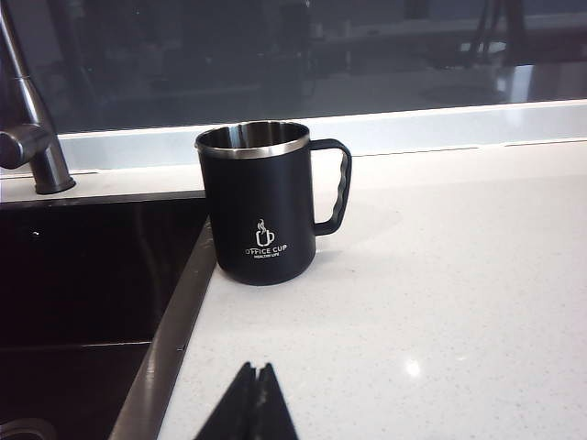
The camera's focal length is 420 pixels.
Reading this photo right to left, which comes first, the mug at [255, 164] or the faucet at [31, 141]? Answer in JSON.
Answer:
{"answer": "the mug"}
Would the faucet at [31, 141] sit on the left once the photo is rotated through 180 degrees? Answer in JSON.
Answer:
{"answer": "no"}
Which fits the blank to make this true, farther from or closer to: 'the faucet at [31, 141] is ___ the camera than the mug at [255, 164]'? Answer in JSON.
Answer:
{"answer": "farther from"}
